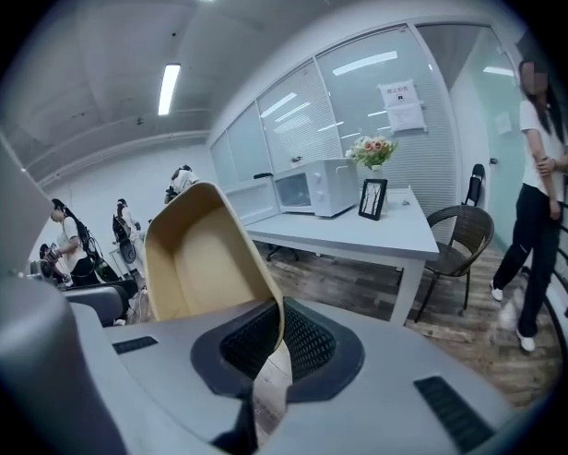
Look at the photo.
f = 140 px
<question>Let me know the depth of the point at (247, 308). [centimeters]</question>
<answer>Maybe 8.5 cm.</answer>
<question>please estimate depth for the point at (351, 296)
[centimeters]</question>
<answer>Roughly 100.4 cm from the viewpoint.</answer>
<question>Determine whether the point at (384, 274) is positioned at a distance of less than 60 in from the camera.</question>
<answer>Yep.</answer>
